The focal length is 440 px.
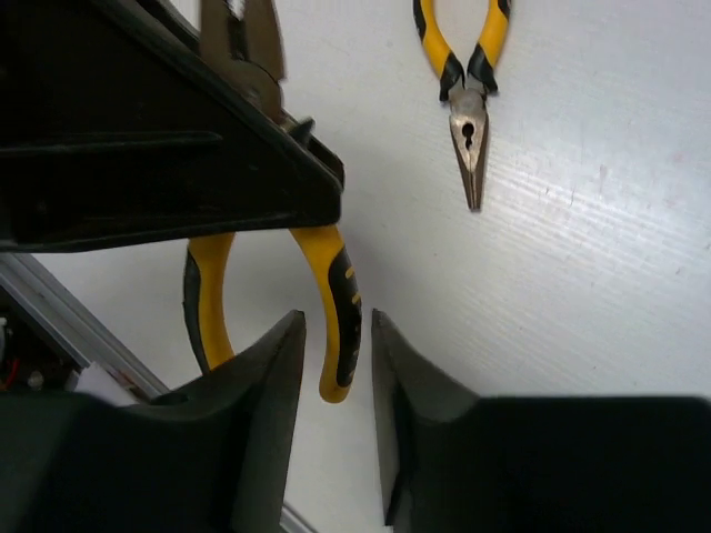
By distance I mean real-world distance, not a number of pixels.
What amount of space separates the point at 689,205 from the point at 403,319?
158 mm

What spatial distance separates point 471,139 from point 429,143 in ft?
0.096

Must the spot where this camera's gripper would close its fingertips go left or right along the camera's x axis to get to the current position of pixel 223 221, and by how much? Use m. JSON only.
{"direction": "left", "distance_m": 0.029}

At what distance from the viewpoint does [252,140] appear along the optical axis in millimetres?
109

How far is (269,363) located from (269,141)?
5.5 centimetres

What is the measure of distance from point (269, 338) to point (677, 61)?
0.797 feet

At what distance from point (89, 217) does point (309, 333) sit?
0.200 m

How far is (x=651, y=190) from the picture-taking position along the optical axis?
0.712 ft

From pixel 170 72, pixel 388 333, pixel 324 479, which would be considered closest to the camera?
pixel 170 72

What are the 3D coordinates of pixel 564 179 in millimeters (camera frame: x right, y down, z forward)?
(113, -51, 234)

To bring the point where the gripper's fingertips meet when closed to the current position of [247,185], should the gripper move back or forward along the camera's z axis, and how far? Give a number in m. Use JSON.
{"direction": "back", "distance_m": 0.036}

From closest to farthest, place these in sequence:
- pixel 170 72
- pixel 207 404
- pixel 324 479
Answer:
pixel 207 404 → pixel 170 72 → pixel 324 479

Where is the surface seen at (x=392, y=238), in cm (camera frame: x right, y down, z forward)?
(2.3, -2.2, 27.5)

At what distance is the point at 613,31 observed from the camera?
22.8cm

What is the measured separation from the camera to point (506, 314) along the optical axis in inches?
9.57

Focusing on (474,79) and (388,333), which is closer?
(388,333)

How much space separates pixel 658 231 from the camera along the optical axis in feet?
0.704

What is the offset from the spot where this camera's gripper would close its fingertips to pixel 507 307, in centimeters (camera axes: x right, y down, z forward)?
(9.1, 0.2, 9.4)

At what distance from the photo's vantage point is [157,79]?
0.100m

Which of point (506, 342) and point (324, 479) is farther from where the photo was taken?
point (324, 479)

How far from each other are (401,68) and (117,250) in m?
0.289

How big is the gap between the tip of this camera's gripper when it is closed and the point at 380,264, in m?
0.132

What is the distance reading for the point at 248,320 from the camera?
320mm

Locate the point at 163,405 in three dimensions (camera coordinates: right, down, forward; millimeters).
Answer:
(-31, 21, 69)

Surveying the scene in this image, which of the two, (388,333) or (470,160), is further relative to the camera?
(470,160)

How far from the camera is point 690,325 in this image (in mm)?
207

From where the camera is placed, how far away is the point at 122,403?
1.204ft
